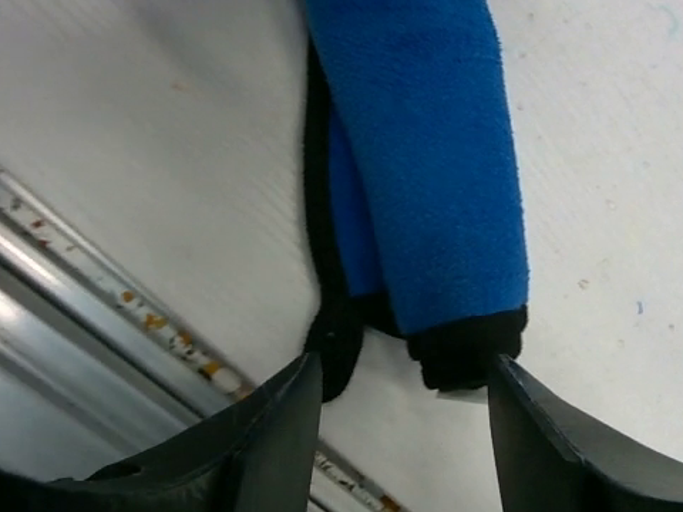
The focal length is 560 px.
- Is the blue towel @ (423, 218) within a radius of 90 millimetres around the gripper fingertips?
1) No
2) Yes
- 2
